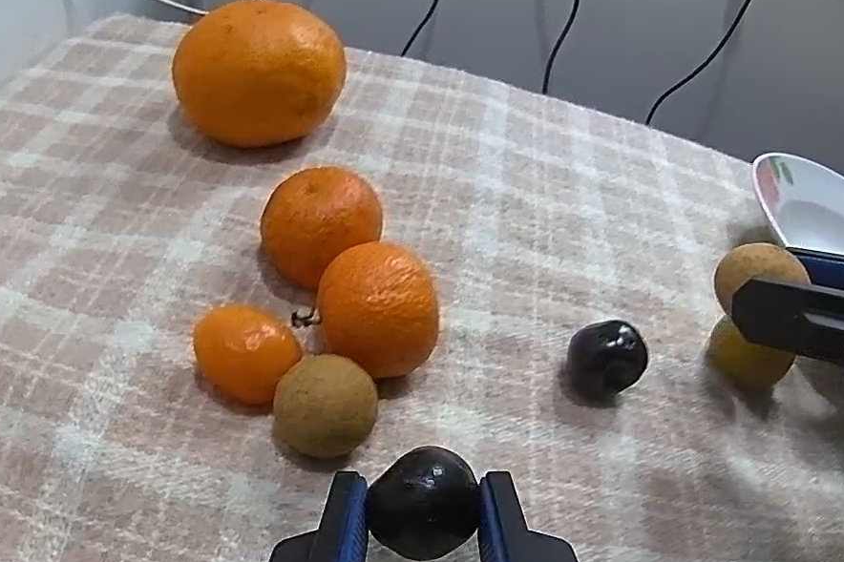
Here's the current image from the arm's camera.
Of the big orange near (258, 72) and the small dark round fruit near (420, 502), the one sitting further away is the big orange.
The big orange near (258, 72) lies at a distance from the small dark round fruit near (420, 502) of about 17.0cm.
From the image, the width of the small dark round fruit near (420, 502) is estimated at 2.4cm.
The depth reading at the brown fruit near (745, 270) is 14.9cm.
